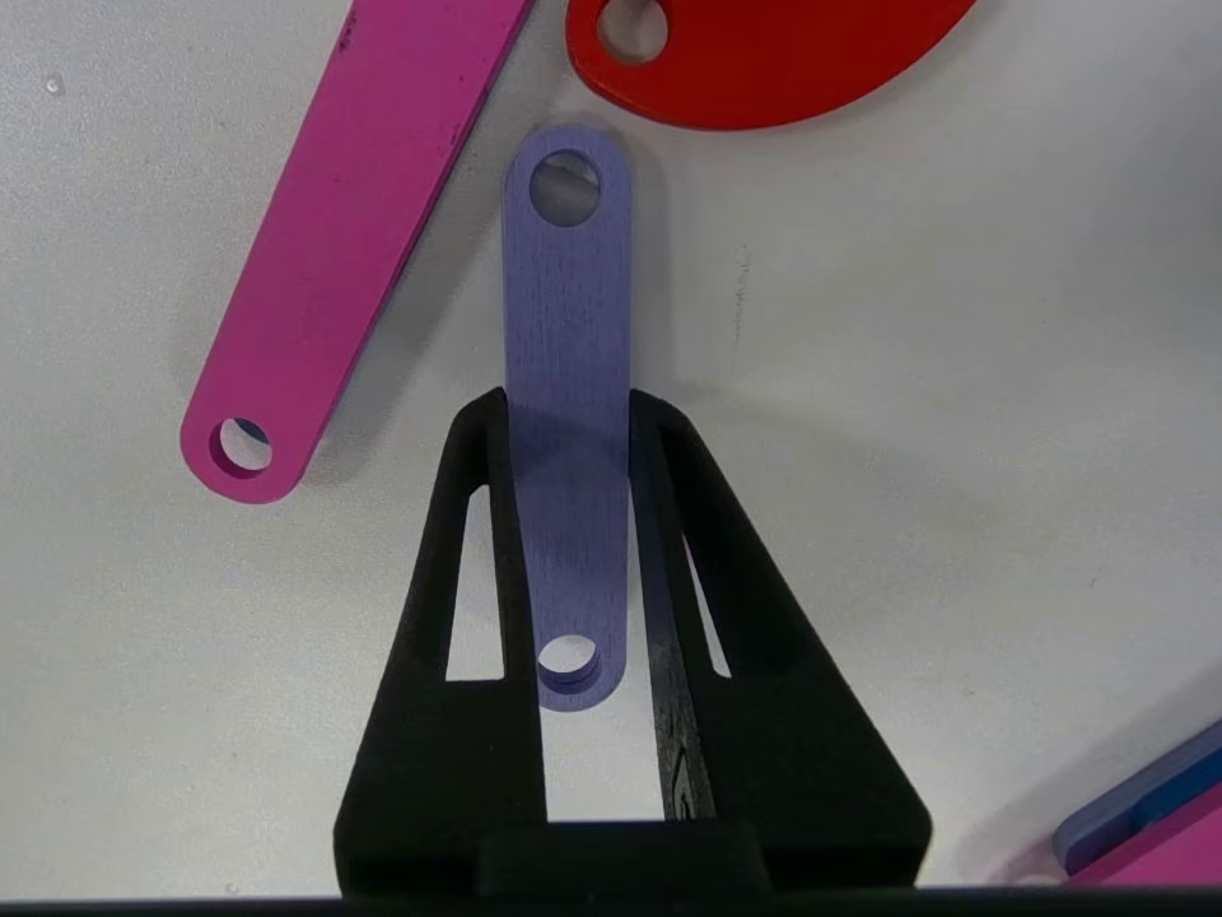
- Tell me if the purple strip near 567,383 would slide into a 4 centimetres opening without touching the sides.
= Yes.
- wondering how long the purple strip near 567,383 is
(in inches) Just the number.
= 3.4
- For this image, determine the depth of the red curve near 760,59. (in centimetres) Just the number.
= 10.6
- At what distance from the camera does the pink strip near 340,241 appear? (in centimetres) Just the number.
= 11.6
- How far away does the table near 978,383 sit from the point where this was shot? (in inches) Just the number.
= 4.9
